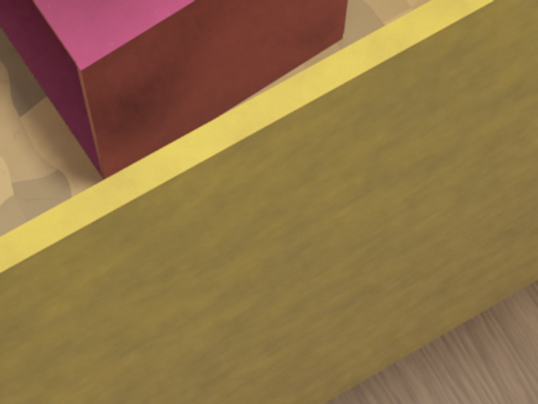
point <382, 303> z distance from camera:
2.02 m
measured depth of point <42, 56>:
1.76 m
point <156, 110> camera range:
1.64 m
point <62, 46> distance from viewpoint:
1.76 m
